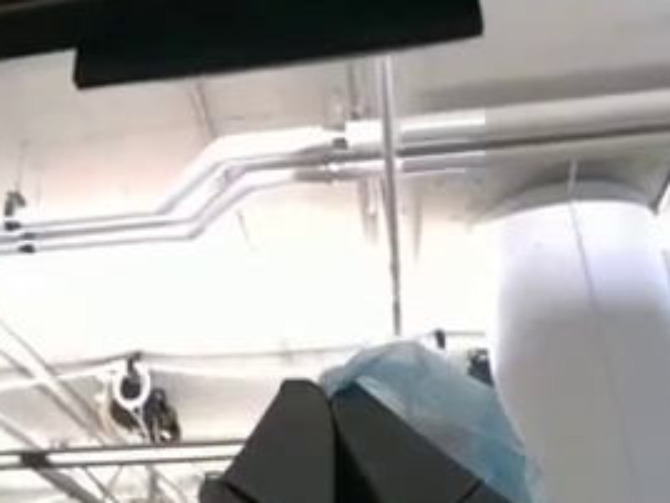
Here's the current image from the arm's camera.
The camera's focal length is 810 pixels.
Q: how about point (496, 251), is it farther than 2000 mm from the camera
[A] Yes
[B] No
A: A
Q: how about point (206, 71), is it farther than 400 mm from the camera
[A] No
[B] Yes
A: B
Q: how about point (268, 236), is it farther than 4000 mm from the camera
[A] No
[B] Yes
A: A
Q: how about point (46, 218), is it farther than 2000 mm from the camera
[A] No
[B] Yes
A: B
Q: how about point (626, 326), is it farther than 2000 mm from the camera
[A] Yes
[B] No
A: A
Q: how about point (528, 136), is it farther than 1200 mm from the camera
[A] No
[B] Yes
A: B
